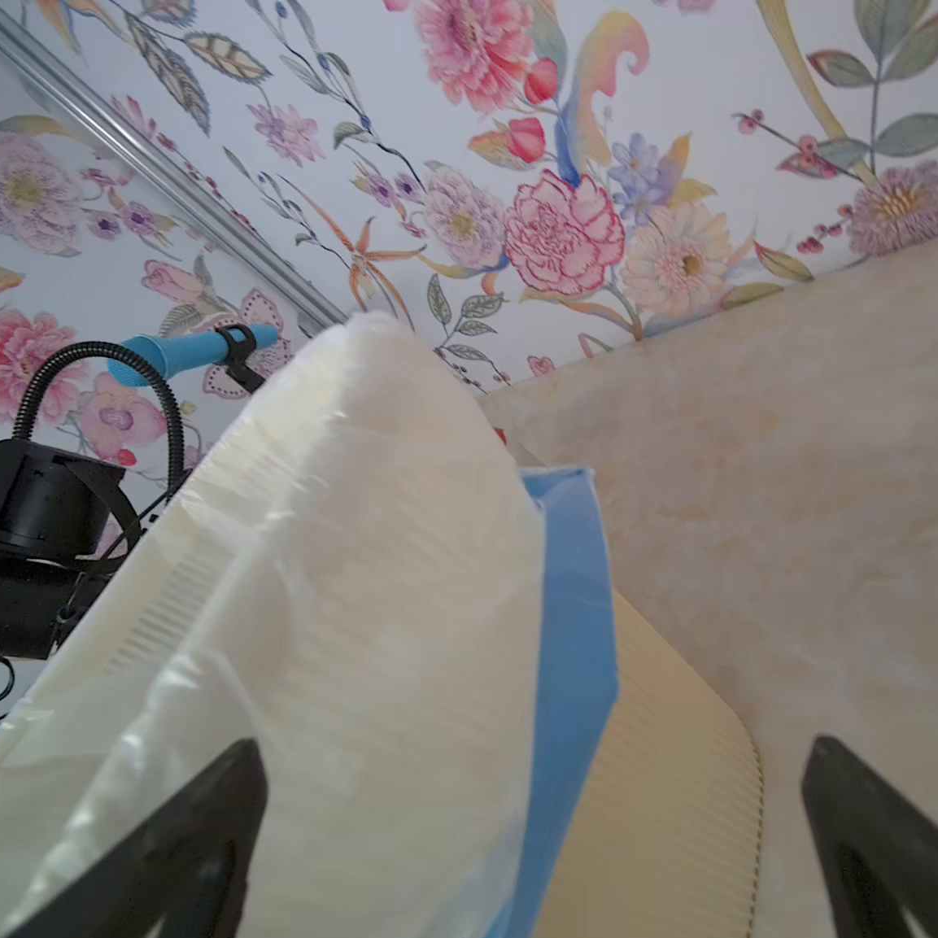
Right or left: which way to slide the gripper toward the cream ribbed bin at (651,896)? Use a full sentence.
Horizontally, the cream ribbed bin at (651,896) is offset from the gripper to the right.
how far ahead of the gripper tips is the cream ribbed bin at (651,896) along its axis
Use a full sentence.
Along the gripper's pointing direction, the cream ribbed bin at (651,896) lies ahead of the fingertips by 2.4 in.
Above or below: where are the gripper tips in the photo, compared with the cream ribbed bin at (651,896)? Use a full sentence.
In the photo, the gripper tips are above the cream ribbed bin at (651,896).
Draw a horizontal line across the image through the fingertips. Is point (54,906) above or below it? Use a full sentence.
In the image, point (54,906) is below the fingertips.
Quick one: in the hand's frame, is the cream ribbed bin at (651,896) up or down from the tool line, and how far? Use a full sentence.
For the arm to point straight at the cream ribbed bin at (651,896), its up/down shift in the gripper's frame is 6.0 in down.
